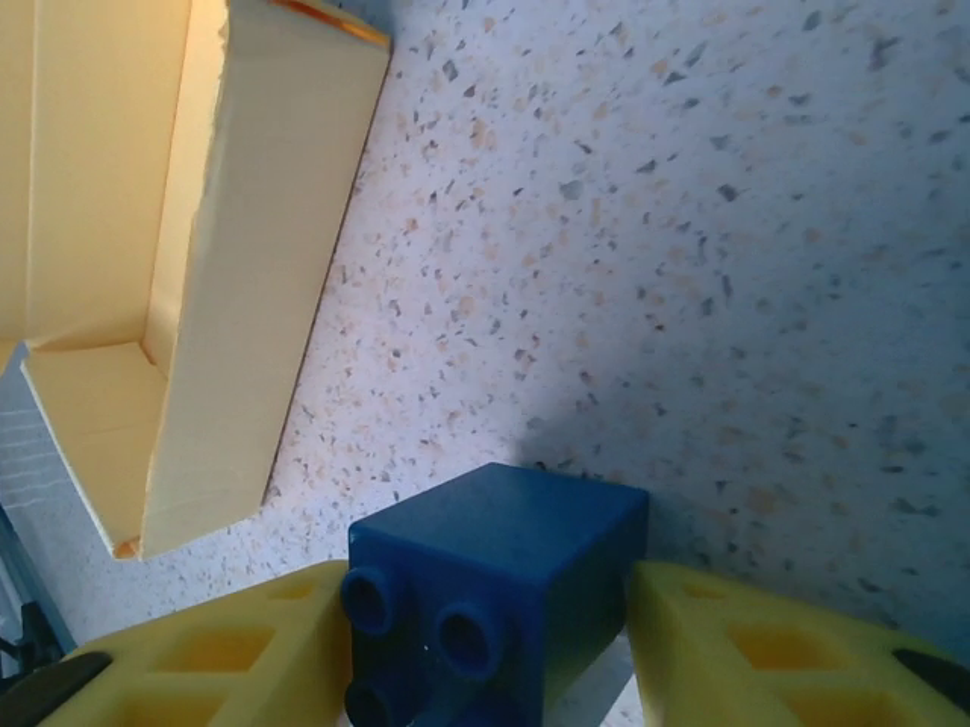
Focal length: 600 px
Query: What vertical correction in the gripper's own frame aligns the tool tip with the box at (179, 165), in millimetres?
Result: Shift 46 millimetres up.
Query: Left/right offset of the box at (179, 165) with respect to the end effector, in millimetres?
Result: About 106 millimetres to the left.
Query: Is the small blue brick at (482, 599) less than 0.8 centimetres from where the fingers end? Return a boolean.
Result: False
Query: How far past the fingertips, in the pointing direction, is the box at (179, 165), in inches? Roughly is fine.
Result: Still 6 inches.
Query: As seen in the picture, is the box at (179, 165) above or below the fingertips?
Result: The box at (179, 165) appears above the fingertips in the picture.
